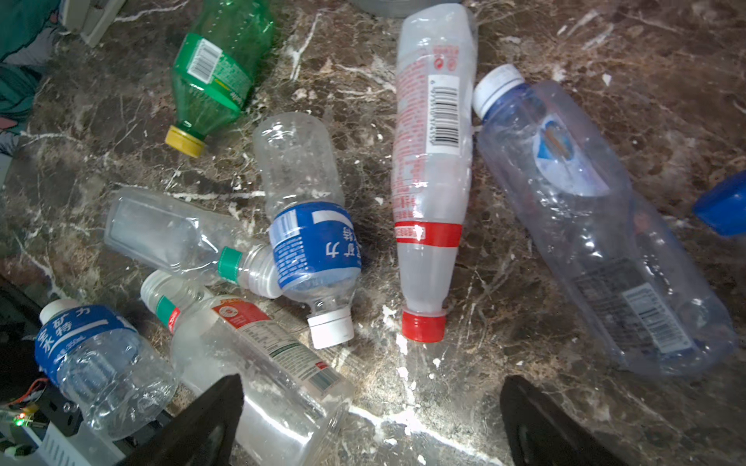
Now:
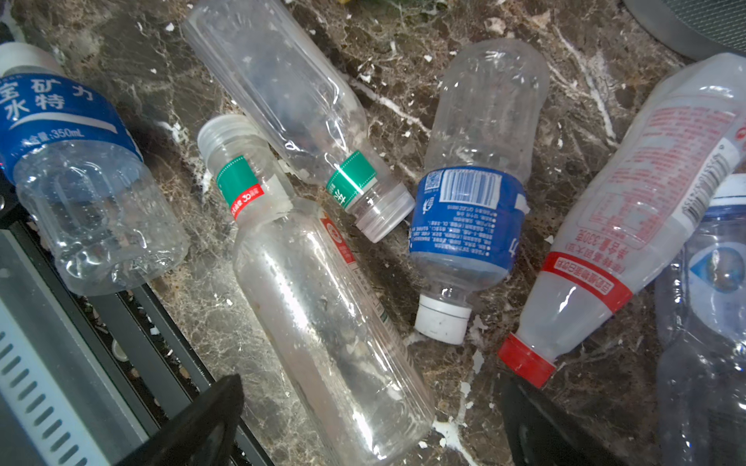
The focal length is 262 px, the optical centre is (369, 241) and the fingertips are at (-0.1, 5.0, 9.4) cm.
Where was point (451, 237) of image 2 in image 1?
[282, 271]
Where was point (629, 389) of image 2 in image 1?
[546, 294]
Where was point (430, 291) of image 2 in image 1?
[311, 312]
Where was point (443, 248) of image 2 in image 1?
[283, 281]
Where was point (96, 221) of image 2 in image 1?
[101, 386]
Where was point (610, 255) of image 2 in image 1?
[408, 207]
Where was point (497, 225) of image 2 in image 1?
[304, 244]
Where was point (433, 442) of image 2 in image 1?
[399, 435]
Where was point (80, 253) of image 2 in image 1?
[95, 412]
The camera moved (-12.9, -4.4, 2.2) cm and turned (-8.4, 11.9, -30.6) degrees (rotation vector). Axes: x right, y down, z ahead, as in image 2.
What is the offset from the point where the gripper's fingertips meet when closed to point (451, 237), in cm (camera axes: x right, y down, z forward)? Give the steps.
Match in image 1: (282, 271)
Lens distortion: small
With the camera's turn undone = (282, 271) rotated by (8.4, -11.9, 30.6) degrees = (225, 166)
Shift in x = 225 - 451 = -226 px
Pixels from centre = 225 - 369 = -144 px
Depth = (focal length * move right - pixels from centre * move ahead) / shift = (262 * (-12.9) - (-144) * 2.2) / (-226) = (-3379.8 - (-316.8)) / (-226) = -3063 / (-226) = 13.6 cm
Right of the camera = (x - centre x) * depth / focal length = (451 - 369) * 13.6 / 262 = 4.3 cm
Down from the camera = (y - centre y) * depth / focal length = (237 - 241) * 13.6 / 262 = -0.2 cm
From the fingertips = (right, down, depth) - fingertips = (4.3, -0.2, 13.6) - (-0.1, 5.0, 9.4) = (4.4, -5.2, 4.2) cm
Would the fingertips close on that exact spot? no
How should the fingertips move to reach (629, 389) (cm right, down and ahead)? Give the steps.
Match in image 1: (546, 294)
Lens distortion: small
With the camera's turn undone = (546, 294) rotated by (8.4, -11.9, 30.6) degrees = (439, 312)
Shift in x = 439 - 629 = -190 px
Pixels from centre = 439 - 369 = 70 px
Depth = (focal length * move right - pixels from centre * move ahead) / shift = (262 * (-12.9) - 70 * 2.2) / (-190) = (-3379.8 - 154) / (-190) = -3533.8 / (-190) = 18.6 cm
Right of the camera: about 18.6 cm
Down from the camera: about 9.8 cm
From the fingertips = (right, down, depth) - fingertips = (18.6, 9.8, 18.6) - (-0.1, 5.0, 9.4) = (18.7, 4.8, 9.2) cm
Would the fingertips close on that exact spot? no
